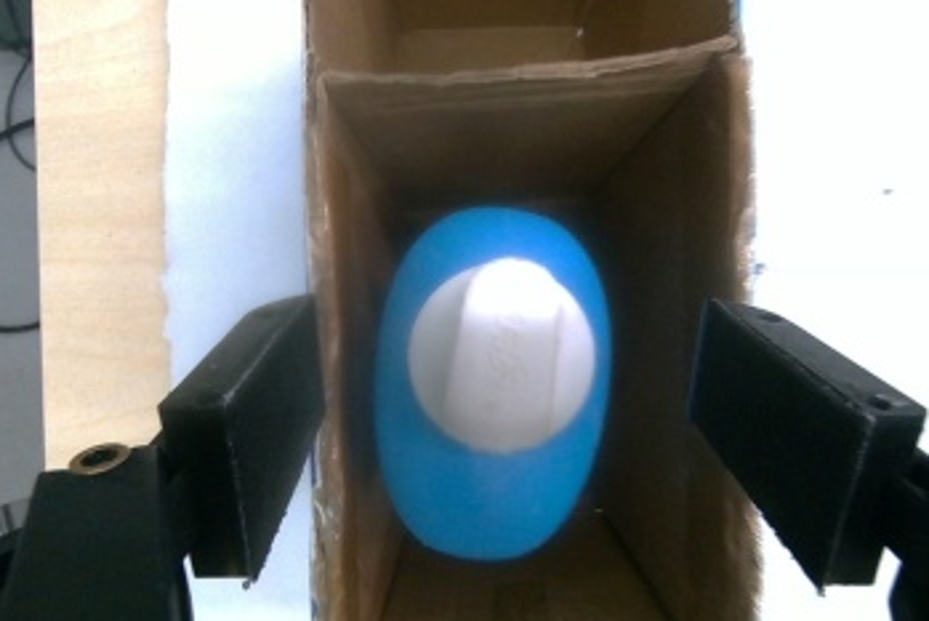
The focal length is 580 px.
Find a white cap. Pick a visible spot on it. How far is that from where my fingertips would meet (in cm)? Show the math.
Where the fingertips would meet: at (499, 353), depth ≈ 11.4 cm
White cap: at (501, 339), depth ≈ 9.2 cm
Forward = object depth − fingertip depth = 9.2 − 11.4 = -2.2 cm
Right of the fingertips ≈ -0.1 cm
Down from the fingertips ≈ -0.4 cm
Straight-line distance = √(forward² + right² + down²) = √((-2.2)² + (-0.1)² + (-0.4)²) = 2.2 cm
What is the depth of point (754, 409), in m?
0.085
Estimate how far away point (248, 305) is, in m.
0.302
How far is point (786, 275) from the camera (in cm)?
28.9
